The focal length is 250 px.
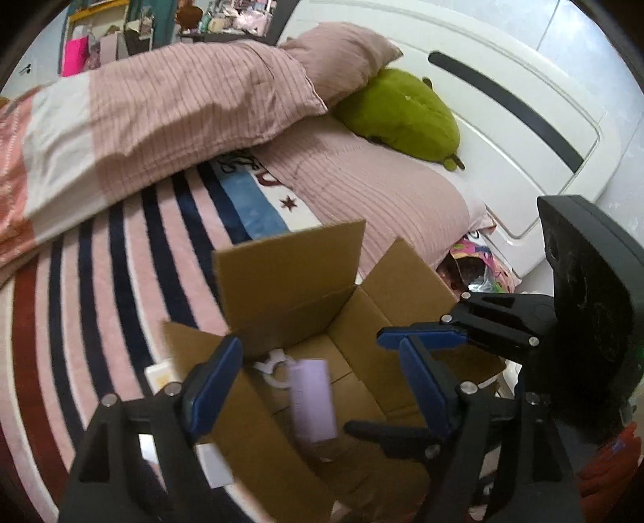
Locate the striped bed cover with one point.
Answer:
(100,281)

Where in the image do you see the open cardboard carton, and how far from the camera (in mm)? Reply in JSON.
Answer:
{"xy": [290, 277], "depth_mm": 190}

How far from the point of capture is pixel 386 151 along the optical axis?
532 millimetres

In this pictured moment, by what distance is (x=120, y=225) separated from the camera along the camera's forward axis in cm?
31.5

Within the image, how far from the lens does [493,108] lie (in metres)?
0.419

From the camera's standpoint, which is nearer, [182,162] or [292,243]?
[292,243]

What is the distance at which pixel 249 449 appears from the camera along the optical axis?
0.345 ft

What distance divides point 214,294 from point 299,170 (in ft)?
0.943

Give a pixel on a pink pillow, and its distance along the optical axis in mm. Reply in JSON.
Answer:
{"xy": [382, 193], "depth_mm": 399}

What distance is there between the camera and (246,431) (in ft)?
0.384

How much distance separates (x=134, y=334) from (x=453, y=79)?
89.7 cm

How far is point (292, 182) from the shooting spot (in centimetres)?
46.1

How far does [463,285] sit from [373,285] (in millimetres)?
312

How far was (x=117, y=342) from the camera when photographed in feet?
0.717

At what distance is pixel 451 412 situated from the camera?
6.3 centimetres

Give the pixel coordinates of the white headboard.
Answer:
[502, 93]

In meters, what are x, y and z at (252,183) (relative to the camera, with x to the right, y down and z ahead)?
(-0.136, -0.176, 0.456)

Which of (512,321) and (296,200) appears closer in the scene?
(512,321)

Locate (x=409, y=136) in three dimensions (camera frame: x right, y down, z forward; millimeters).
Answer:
(208, -316, 487)

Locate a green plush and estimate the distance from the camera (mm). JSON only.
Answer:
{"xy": [402, 112], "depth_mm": 457}

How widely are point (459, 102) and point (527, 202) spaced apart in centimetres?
32.8

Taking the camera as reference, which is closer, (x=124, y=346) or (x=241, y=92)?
(x=124, y=346)

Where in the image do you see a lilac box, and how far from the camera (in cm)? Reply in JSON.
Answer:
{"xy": [312, 402], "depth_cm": 20.7}
